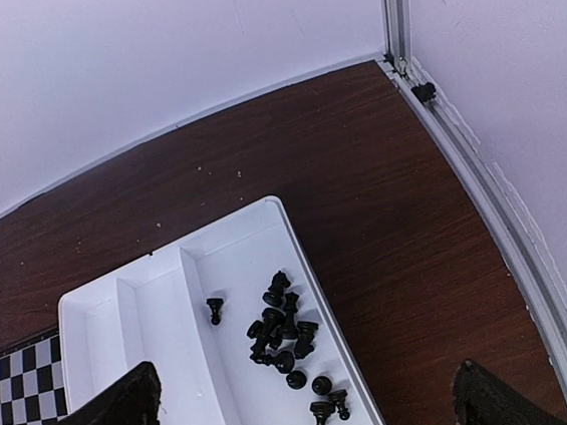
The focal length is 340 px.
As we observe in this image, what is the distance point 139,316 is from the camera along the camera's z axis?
12.63 inches

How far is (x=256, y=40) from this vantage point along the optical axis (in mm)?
418

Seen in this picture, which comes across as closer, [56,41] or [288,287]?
[288,287]

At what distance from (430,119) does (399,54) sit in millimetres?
148

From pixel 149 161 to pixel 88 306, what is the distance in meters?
0.21

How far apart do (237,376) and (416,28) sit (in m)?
0.46

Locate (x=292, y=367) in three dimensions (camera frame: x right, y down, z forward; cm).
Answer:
(0.6, 12.5, 25.5)

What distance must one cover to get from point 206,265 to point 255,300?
0.07 m

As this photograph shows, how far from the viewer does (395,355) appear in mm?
244

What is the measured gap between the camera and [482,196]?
0.976ft

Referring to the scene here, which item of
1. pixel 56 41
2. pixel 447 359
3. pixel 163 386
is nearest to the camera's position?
pixel 447 359

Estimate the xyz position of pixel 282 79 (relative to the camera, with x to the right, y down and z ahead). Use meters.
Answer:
(-0.003, -0.194, 0.473)

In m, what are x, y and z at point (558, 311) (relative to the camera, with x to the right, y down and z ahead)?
(0.253, 0.094, 0.234)

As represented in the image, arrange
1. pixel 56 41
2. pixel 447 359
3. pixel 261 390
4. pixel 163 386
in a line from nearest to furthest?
pixel 447 359 < pixel 261 390 < pixel 163 386 < pixel 56 41

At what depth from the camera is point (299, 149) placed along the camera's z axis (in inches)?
15.09

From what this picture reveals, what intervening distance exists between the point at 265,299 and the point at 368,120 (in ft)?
0.77

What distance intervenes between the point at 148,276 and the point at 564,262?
16.26 inches

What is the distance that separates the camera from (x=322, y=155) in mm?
370

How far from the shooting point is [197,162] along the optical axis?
1.375 feet

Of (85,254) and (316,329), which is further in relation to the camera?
(85,254)

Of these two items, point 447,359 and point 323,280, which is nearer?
point 447,359

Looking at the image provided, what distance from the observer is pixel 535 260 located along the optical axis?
26.7 centimetres

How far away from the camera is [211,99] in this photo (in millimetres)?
479
